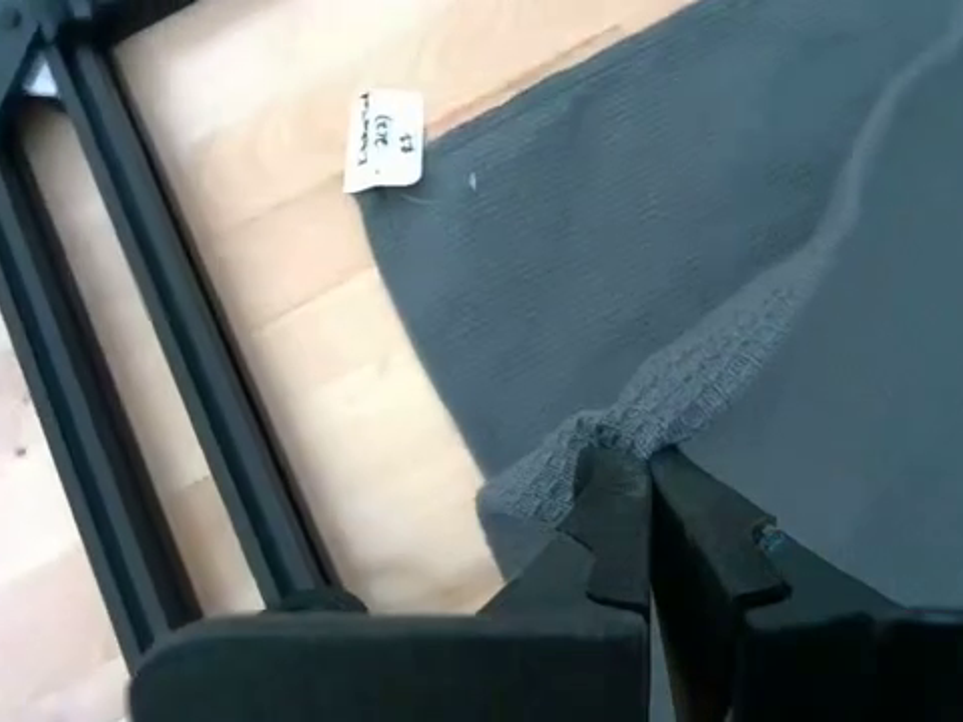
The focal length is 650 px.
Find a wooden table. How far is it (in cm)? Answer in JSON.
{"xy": [231, 261], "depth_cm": 27.9}
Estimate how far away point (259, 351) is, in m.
0.271
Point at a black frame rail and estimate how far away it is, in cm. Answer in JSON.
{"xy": [79, 402], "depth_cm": 25.3}
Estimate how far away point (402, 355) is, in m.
0.266
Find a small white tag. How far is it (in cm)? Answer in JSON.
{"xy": [386, 139], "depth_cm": 28.2}
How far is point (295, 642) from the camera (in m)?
0.034
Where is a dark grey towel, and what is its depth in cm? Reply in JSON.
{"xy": [893, 261], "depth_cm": 25.4}
